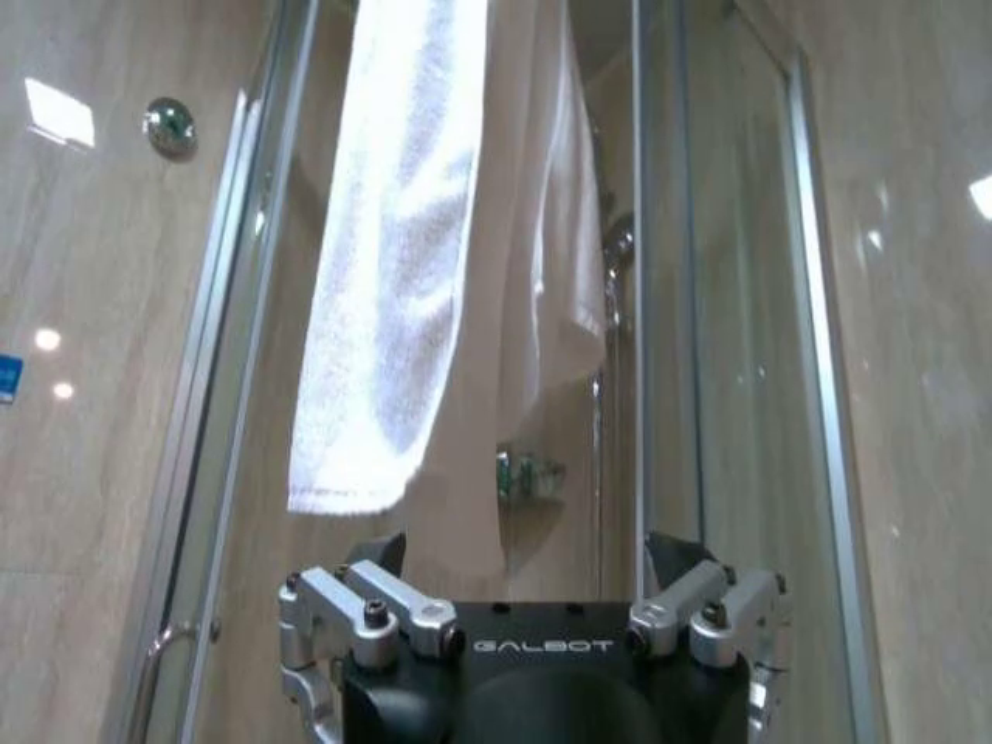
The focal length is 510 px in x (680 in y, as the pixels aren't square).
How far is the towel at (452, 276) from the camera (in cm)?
51.9
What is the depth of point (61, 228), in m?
0.974
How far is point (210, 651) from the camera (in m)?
0.604
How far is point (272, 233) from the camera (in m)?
0.734
